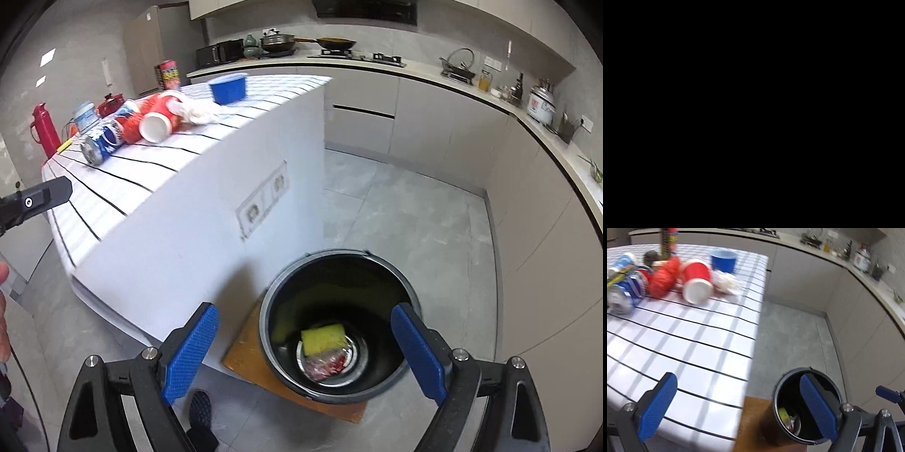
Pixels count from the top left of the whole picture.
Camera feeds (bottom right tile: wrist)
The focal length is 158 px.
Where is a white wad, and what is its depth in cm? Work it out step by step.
Location: (729, 282)
Opposite edges: (721, 293), (728, 272)
Size in pixels = sqrt((728 - 721)^2 + (293 - 272)^2) = 22 px
True size ≈ 4.1 cm
Distance from the camera = focal length * true size / size in pixels = 158 * 4.1 / 22 = 29.4 cm
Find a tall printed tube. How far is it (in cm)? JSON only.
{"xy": [668, 239], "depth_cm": 31.7}
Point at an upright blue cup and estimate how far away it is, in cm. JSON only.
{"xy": [723, 259], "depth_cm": 34.9}
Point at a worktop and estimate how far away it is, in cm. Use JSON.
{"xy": [680, 335], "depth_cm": 21.3}
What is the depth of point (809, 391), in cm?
9.0
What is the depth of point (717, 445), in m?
0.13
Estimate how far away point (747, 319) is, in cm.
26.1
